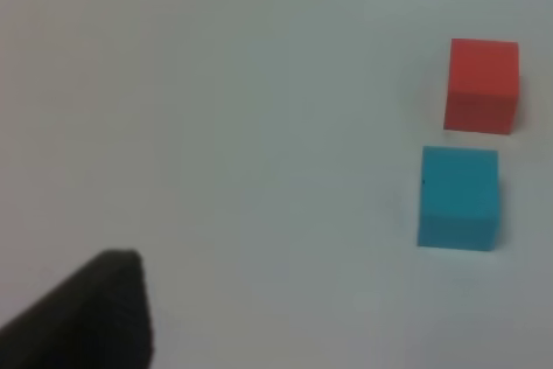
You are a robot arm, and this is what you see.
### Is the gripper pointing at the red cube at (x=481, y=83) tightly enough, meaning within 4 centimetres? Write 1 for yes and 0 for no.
0

